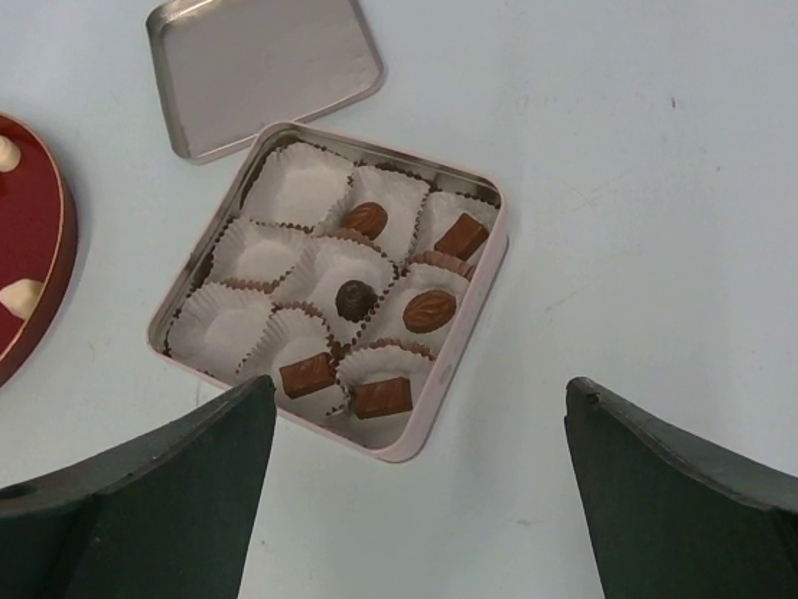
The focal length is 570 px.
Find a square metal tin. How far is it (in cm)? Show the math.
Location: (253, 49)
Opposite edges: (160, 94), (360, 11)
Apparent size = √((360 - 160)² + (94 - 11)²) = 217 px
Physical size ≈ 18.7 cm
Depth = focal length × physical size / apparent size = 570 × 18.7 / 217 = 49.1 cm
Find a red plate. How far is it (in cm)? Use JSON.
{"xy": [16, 234], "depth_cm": 45.8}
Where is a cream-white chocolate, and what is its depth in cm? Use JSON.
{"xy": [3, 155], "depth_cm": 47.7}
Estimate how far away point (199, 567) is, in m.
0.101
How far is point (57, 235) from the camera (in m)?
0.449
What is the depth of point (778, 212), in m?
0.364
